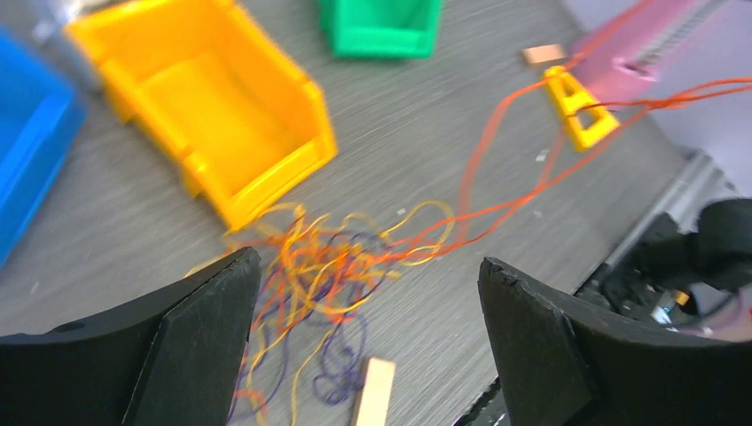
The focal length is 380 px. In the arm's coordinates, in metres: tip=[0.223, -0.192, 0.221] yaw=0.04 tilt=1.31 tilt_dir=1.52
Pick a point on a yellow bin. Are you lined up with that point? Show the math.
Yellow bin: pixel (207, 86)
Where the gripper would land if it went straight down: (289, 328)
Gap right in the image ≈ -0.101 m
Gap up in the image ≈ 0.220 m
Image right, in the arm's axes = (cos(yaw), sin(yaw)) = (cos(0.04), sin(0.04)) = (0.999, 0.040)
Image up, in the arm's axes = (-sin(yaw), cos(yaw)) = (-0.040, 0.999)
Move = gap right × image right + gap up × image up = -0.101 × (0.999, 0.040) + 0.220 × (-0.040, 0.999) = (-0.110, 0.216) m
Goal = tip + move = (0.223, -0.192) + (-0.110, 0.216) = (0.113, 0.024) m
Distance to move = √((-0.110)² + 0.216²) = 0.242 m
Lined up (within 0.02 m)? 0.242 ≥ 0.02, so no
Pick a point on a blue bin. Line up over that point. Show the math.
Blue bin: pixel (43, 113)
Where the gripper would land if it went straight down: (289, 328)
Gap right in the image ≈ -0.190 m
Gap up in the image ≈ 0.126 m
Image right, in the arm's axes = (cos(yaw), sin(yaw)) = (cos(0.04), sin(0.04)) = (0.999, 0.040)
Image up, in the arm's axes = (-sin(yaw), cos(yaw)) = (-0.040, 0.999)
Move = gap right × image right + gap up × image up = -0.190 × (0.999, 0.040) + 0.126 × (-0.040, 0.999) = (-0.195, 0.118) m
Goal = tip + move = (0.223, -0.192) + (-0.195, 0.118) = (0.028, -0.074) m
Distance to move = √((-0.195)² + 0.118²) = 0.228 m
Lined up before moving (within 0.02 m)? 0.228 ≥ 0.02, so no
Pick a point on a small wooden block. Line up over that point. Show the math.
Small wooden block: pixel (372, 404)
Where the gripper would land if it went straight down: (289, 328)
Gap right in the image ≈ 0.072 m
Gap up in the image ≈ -0.059 m
Image right, in the arm's axes = (cos(yaw), sin(yaw)) = (cos(0.04), sin(0.04)) = (0.999, 0.040)
Image up, in the arm's axes = (-sin(yaw), cos(yaw)) = (-0.040, 0.999)
Move = gap right × image right + gap up × image up = 0.072 × (0.999, 0.040) + (-0.059) × (-0.040, 0.999) = (0.074, -0.056) m
Goal = tip + move = (0.223, -0.192) + (0.074, -0.056) = (0.297, -0.248) m
Distance to move = √(0.074² + (-0.056)²) = 0.093 m
Lined up before moving (within 0.02 m)? 0.093 ≥ 0.02, so no
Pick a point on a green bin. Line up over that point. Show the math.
Green bin: pixel (387, 35)
Where the gripper would land if it went straight down: (289, 328)
Gap right in the image ≈ 0.070 m
Gap up in the image ≈ 0.306 m
Image right, in the arm's axes = (cos(yaw), sin(yaw)) = (cos(0.04), sin(0.04)) = (0.999, 0.040)
Image up, in the arm's axes = (-sin(yaw), cos(yaw)) = (-0.040, 0.999)
Move = gap right × image right + gap up × image up = 0.070 × (0.999, 0.040) + 0.306 × (-0.040, 0.999) = (0.058, 0.308) m
Goal = tip + move = (0.223, -0.192) + (0.058, 0.308) = (0.281, 0.116) m
Distance to move = √(0.058² + 0.308²) = 0.313 m
Lined up before moving (within 0.02 m)? 0.313 ≥ 0.02, so no
